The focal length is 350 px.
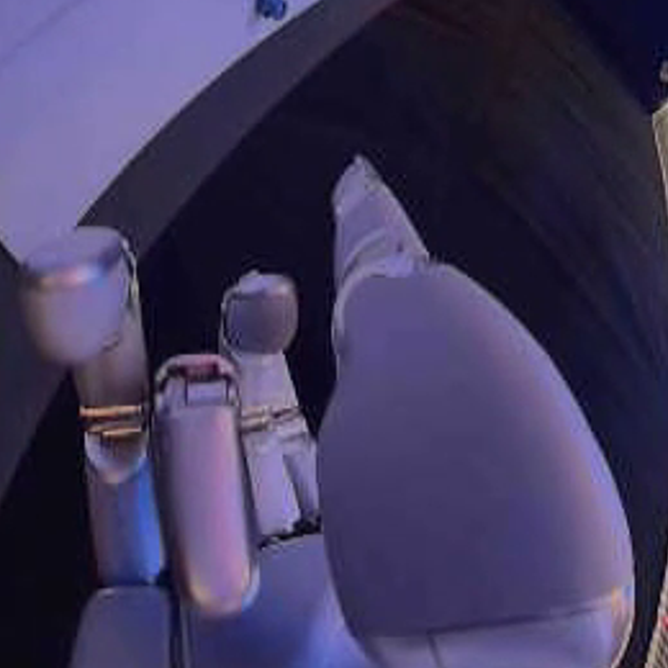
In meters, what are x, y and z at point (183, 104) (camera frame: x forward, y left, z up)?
(0.230, 0.117, 0.140)

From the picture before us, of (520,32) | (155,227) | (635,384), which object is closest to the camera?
(155,227)

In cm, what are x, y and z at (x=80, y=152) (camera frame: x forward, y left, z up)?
(16.1, 14.9, 8.3)

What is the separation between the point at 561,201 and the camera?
0.97 m

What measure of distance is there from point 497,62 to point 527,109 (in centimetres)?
19.5

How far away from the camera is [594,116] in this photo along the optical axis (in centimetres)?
122.3

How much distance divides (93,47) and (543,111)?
4.773ft

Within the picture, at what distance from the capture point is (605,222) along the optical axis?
1.03m

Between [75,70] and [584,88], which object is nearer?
[75,70]

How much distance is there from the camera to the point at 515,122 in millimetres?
1009

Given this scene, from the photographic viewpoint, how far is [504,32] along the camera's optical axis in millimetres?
1179

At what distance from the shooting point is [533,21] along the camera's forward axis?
131.2cm

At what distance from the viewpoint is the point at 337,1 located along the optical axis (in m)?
0.37

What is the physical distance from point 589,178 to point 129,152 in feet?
4.84

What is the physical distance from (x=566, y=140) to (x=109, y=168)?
147.9 cm

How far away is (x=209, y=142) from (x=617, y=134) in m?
1.93

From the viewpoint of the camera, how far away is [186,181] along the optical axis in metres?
0.32

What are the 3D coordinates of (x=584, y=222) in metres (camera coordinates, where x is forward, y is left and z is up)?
(0.986, -0.871, 0.313)

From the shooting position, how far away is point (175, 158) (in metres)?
0.28

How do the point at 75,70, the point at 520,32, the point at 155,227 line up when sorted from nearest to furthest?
1. the point at 75,70
2. the point at 155,227
3. the point at 520,32

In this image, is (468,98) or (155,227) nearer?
(155,227)

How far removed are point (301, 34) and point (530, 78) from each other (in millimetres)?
1272

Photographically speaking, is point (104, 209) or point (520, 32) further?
point (520, 32)
